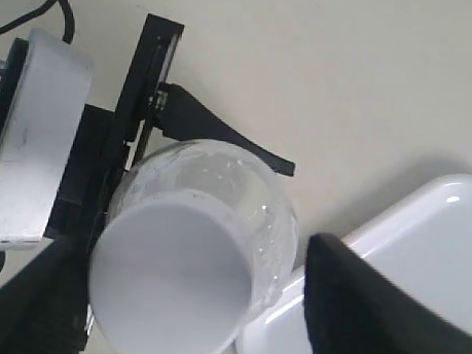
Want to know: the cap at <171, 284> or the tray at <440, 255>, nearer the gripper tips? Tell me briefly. Closer one's the cap.
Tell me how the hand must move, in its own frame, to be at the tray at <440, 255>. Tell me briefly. Go 0.158 m right, 0.114 m down and 0.174 m forward.
